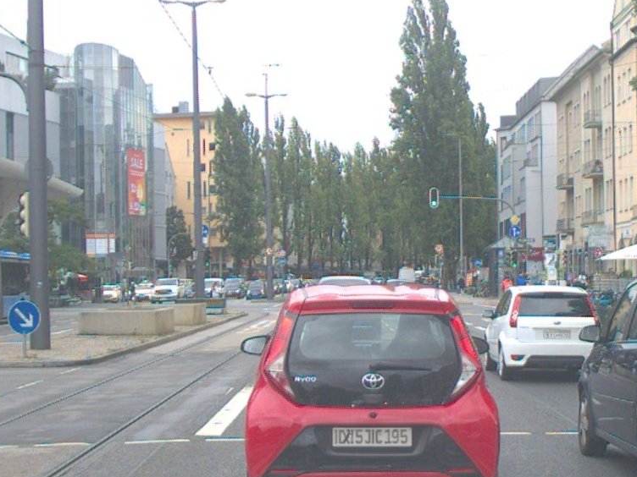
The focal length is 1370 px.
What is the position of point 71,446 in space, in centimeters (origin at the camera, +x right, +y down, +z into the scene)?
(-228, 184, 1276)

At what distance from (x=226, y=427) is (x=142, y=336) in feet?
72.4

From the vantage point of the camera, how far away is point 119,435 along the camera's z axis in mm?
13631

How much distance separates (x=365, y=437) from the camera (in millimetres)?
8106

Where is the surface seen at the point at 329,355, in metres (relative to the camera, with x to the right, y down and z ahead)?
(0.06, 0.69, 8.45)

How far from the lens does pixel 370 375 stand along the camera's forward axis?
8142 millimetres

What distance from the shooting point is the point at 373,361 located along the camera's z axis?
320 inches

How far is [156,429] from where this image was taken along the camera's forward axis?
552 inches

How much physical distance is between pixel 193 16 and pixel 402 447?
60353 mm

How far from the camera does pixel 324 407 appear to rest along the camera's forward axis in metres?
8.01

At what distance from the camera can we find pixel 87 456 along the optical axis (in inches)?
461

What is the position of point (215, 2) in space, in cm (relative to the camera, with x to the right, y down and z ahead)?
(-496, -1094, 6687)

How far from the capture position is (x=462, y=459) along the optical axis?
8123mm

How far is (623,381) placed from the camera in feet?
34.7

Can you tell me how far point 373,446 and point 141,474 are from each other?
324 centimetres

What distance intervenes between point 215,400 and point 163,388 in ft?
7.84
